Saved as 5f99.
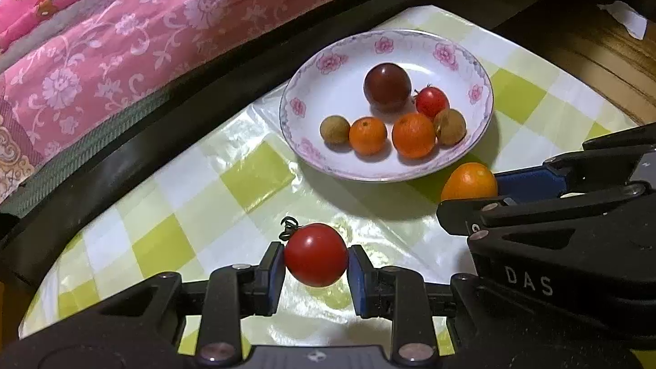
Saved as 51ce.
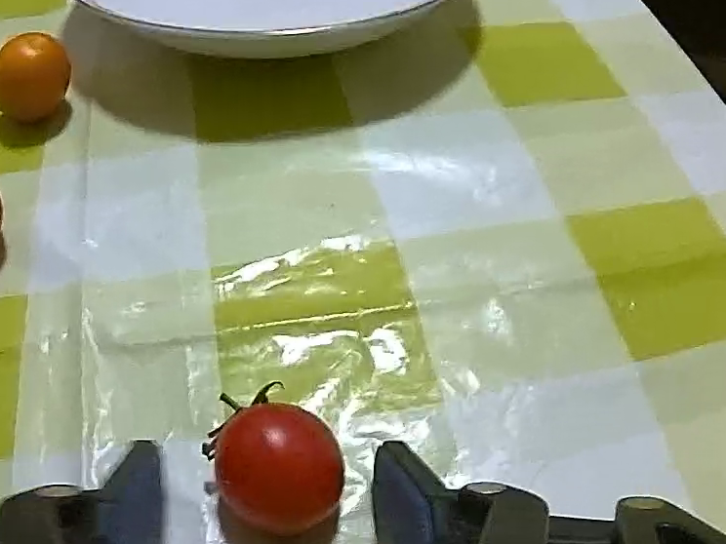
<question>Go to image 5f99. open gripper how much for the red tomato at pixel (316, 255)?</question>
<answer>I'd estimate 1.1 inches.</answer>
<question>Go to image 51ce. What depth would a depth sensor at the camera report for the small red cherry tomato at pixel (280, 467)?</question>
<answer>Roughly 5.7 inches from the viewpoint.</answer>
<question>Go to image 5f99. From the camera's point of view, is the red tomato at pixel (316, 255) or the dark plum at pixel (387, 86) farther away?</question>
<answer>The farther one is the dark plum.</answer>
